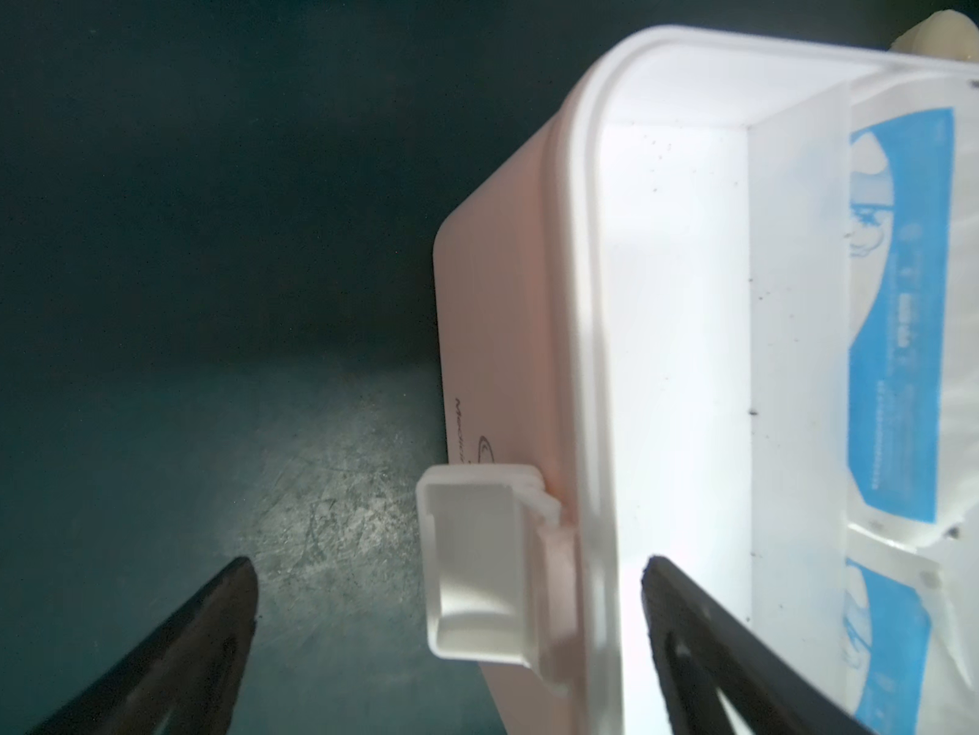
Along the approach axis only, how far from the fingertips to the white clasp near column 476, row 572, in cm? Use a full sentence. The forward distance from the fingertips along the gripper's pointing direction to the white clasp near column 476, row 572 is 0.7 cm.
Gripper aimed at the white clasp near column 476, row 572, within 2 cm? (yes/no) Yes
